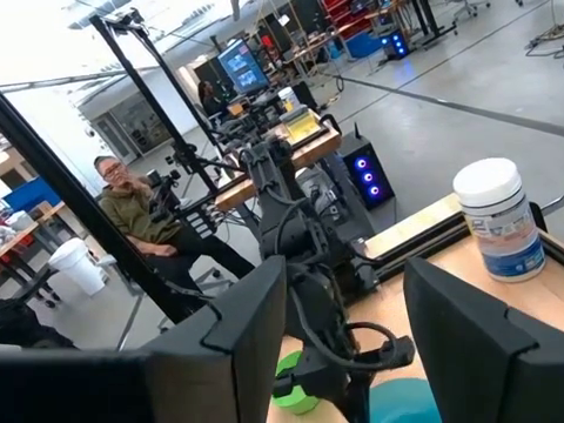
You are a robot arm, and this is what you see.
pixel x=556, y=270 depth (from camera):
0.630 m
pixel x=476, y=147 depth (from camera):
2.831 m
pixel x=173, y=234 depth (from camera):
2.377 m
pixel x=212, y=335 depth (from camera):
0.063 m
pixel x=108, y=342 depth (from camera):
3.208 m
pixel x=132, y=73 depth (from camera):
1.995 m
